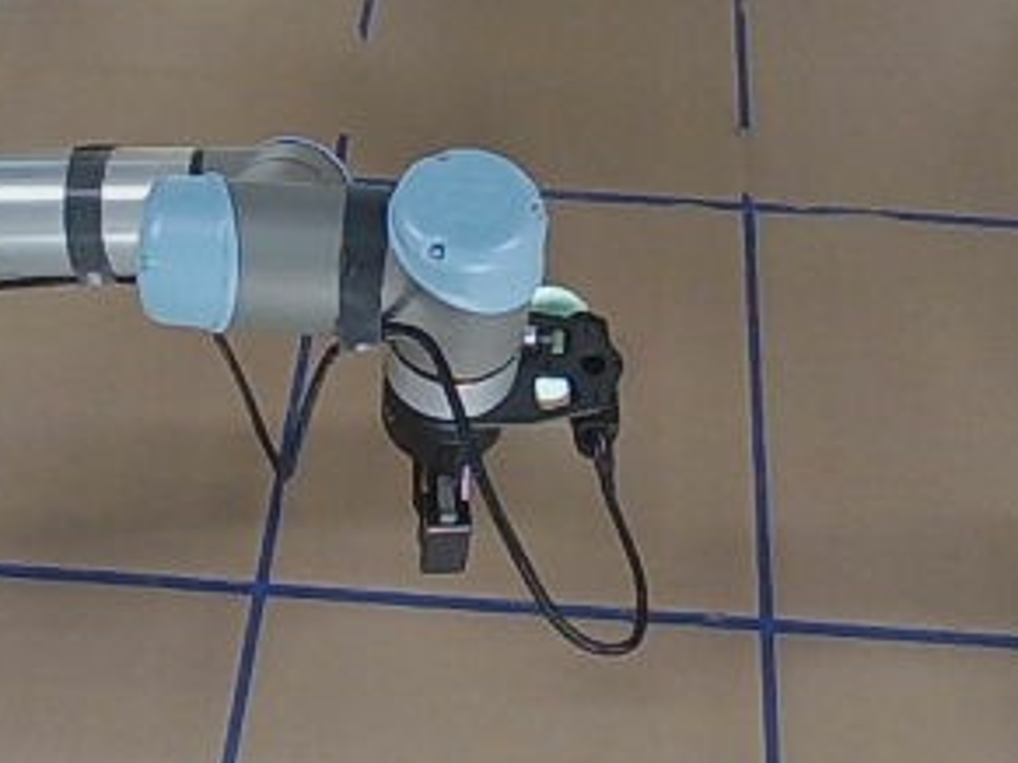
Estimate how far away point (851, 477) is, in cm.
108.3
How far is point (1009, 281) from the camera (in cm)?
119.3
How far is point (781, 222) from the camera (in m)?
1.23
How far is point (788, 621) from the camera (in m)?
1.01
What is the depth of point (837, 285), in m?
1.19
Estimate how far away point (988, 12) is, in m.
1.39
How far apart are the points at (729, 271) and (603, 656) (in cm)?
37.8
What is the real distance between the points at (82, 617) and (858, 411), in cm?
66.2
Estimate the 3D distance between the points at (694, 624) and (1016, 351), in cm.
39.4
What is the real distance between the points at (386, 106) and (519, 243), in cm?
73.1
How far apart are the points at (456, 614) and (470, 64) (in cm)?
57.9
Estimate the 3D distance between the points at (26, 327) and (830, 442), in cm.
71.6
